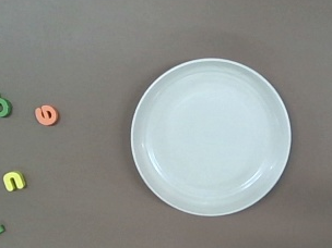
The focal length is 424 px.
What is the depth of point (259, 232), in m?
0.574
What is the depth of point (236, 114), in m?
0.537
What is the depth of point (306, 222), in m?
0.571
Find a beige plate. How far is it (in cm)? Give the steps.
Pixel: (210, 136)
Endpoints: (130, 137), (290, 137)
Size in pixels = 290 - 130 = 160 px
Actual size: about 19.9 cm
Depth = focal length * actual size / size in pixels = 424 * 19.9 / 160 = 52.7 cm
